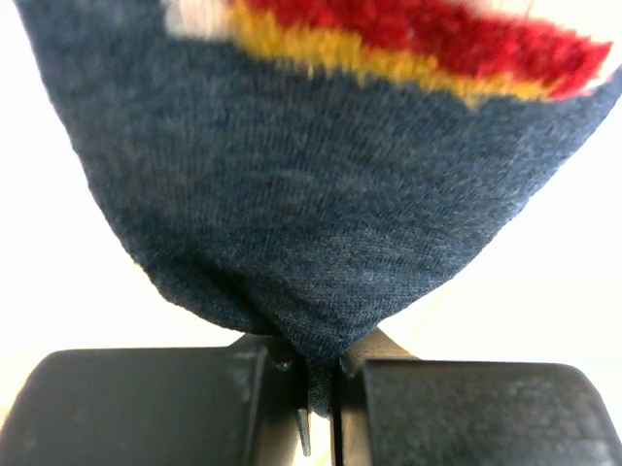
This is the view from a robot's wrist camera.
<question>Is the navy sock at pixel (321,194) farther from the camera than the surface at (538,260), or is it the other way around?</question>
<answer>In this photo, of the navy sock at pixel (321,194) and the surface at (538,260), the more distant one is the surface at (538,260).</answer>
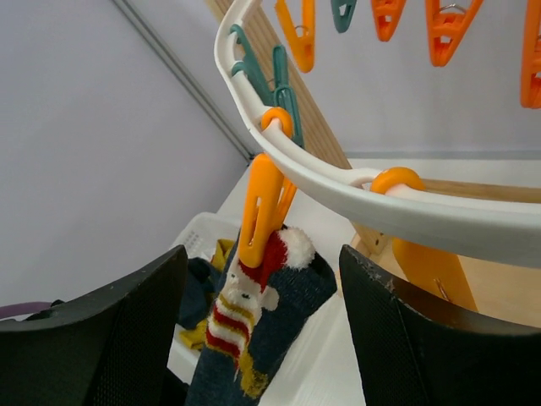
<question>Is the surface at (152,304) farther from the camera than the surface at (23,329), or is it the other way around?</question>
<answer>In this photo, of the surface at (152,304) and the surface at (23,329), the more distant one is the surface at (152,304).</answer>
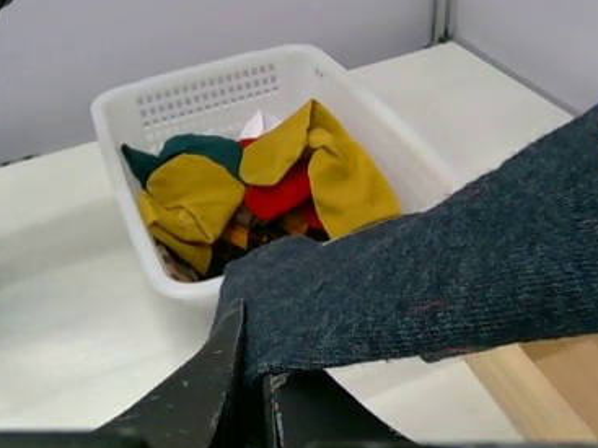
<question>Is the surface at (167,56) farther from the camera than the surface at (59,385), or is it the other way around?</question>
<answer>In this photo, of the surface at (167,56) and the surface at (59,385), the more distant one is the surface at (167,56).</answer>
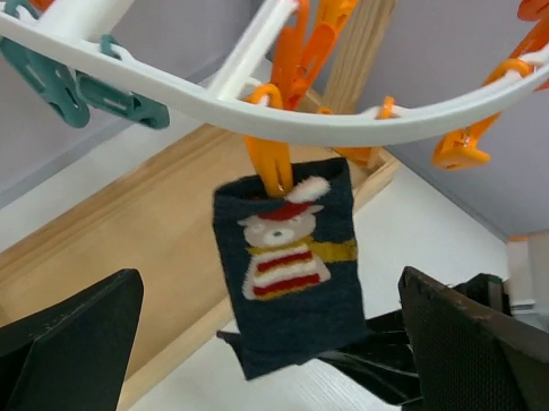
<question>Is the surface at (454,297) farther from the camera than the orange clip at pixel (272,164), or is it the other way around?</question>
<answer>In this photo, of the surface at (454,297) and the orange clip at pixel (272,164), the more distant one is the orange clip at pixel (272,164).</answer>
